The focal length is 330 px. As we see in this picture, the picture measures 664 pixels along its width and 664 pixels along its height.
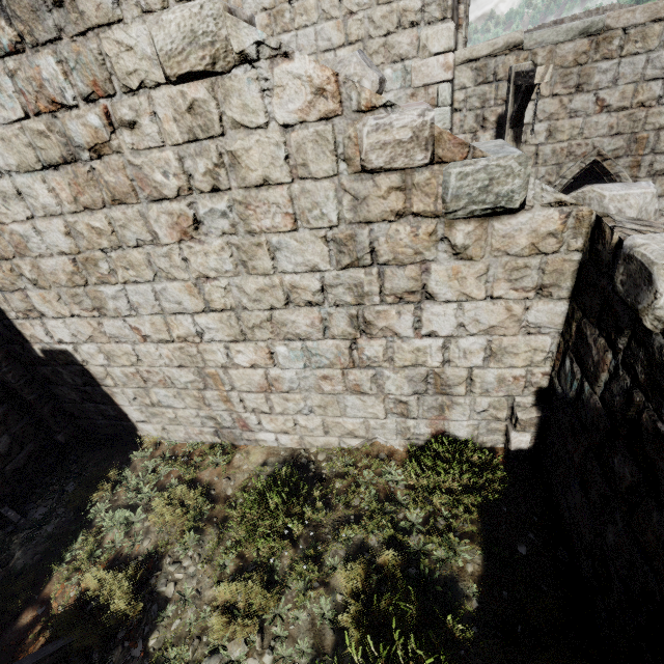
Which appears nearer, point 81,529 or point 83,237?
point 83,237

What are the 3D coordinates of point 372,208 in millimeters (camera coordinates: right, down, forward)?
(407, -1230, 3295)

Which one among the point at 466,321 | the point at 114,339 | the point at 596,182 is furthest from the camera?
the point at 596,182

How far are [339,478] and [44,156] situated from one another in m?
5.35

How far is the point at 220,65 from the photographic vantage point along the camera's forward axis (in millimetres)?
2834

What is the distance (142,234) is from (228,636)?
4664 millimetres

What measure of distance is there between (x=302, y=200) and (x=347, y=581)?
13.5 feet

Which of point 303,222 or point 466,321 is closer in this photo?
point 303,222

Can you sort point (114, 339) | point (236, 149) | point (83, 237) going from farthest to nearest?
1. point (114, 339)
2. point (83, 237)
3. point (236, 149)

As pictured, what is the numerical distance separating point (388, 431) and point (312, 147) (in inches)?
154

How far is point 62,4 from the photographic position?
9.34 ft

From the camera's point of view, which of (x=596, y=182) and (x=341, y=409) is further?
(x=596, y=182)

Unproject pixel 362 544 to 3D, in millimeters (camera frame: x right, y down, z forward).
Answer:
(384, 2659, 4160)

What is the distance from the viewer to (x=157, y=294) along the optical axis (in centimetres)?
440

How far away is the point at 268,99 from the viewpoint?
295cm

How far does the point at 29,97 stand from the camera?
333 centimetres

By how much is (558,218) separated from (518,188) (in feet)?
1.73

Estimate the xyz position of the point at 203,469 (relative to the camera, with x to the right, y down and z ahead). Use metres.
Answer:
(-2.21, 2.37, 5.71)

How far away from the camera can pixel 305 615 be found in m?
3.68

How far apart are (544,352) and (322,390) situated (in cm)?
284

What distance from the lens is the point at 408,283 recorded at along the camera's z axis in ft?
12.0

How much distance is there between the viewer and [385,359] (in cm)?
430

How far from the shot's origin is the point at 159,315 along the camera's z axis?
4.61 metres
